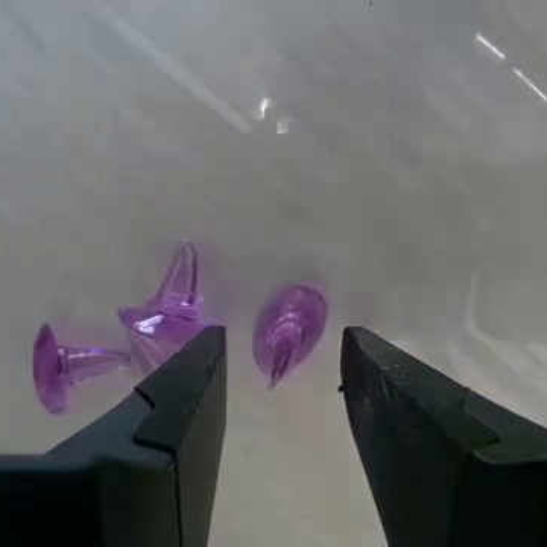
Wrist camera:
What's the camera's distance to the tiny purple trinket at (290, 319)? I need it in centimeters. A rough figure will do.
Roughly 12 cm
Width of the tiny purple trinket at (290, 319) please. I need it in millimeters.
Roughly 15 mm
